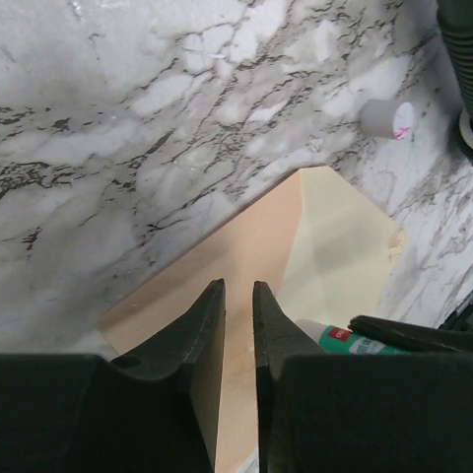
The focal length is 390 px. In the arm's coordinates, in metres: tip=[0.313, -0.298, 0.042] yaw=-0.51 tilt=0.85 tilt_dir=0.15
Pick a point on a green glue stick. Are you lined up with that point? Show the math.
Green glue stick: at (334, 339)
Going straight down, the gripper lands at: (199, 266)
Offset right in the picture ≈ 0.033 m
Offset up in the picture ≈ -0.028 m
Picture right, in the arm's axes = (cos(yaw), sin(yaw)) = (cos(-0.51), sin(-0.51)) = (0.873, -0.488)
Picture up, in the arm's axes = (-sin(yaw), cos(yaw)) = (0.488, 0.873)
Move = offset right * picture right + offset up * picture up = 0.033 * (0.873, -0.488) + (-0.028) * (0.488, 0.873) = (0.015, -0.041) m
New position = tip + move = (0.313, -0.298) + (0.015, -0.041) = (0.328, -0.339) m
Length of the move = sqrt(0.015^2 + (-0.041)^2) = 0.044 m
Lined up (within 0.02 m)? 0.044 >= 0.02, so no
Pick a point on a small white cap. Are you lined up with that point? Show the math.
Small white cap: at (384, 118)
Going straight down, the gripper lands at: (199, 266)
Offset right in the picture ≈ 0.107 m
Offset up in the picture ≈ 0.056 m
Picture right, in the arm's axes = (cos(yaw), sin(yaw)) = (cos(-0.51), sin(-0.51)) = (0.873, -0.488)
Picture up, in the arm's axes = (-sin(yaw), cos(yaw)) = (0.488, 0.873)
Move = offset right * picture right + offset up * picture up = 0.107 * (0.873, -0.488) + 0.056 * (0.488, 0.873) = (0.121, -0.003) m
New position = tip + move = (0.313, -0.298) + (0.121, -0.003) = (0.434, -0.301) m
Length of the move = sqrt(0.121^2 + (-0.003)^2) = 0.121 m
Lined up (within 0.02 m)? 0.121 >= 0.02, so no
